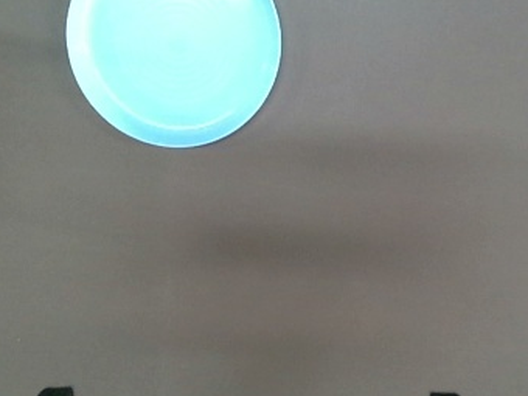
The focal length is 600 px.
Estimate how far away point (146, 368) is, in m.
0.621
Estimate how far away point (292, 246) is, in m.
0.590
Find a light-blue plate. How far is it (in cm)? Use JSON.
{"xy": [171, 22], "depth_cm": 53.1}
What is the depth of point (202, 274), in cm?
59.6
